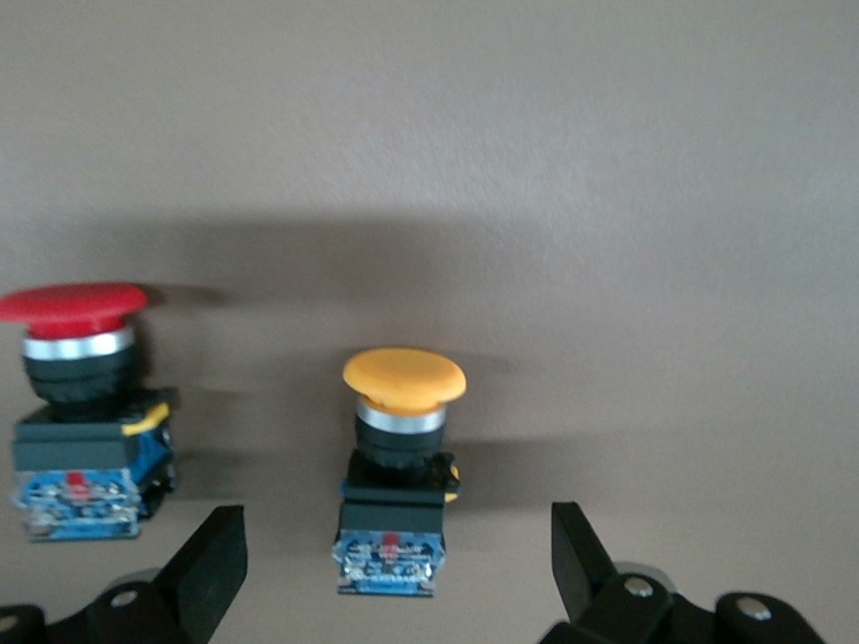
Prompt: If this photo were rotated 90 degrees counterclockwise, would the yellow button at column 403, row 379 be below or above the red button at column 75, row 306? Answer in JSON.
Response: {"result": "above"}

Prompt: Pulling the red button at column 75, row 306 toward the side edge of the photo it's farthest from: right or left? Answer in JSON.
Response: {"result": "right"}

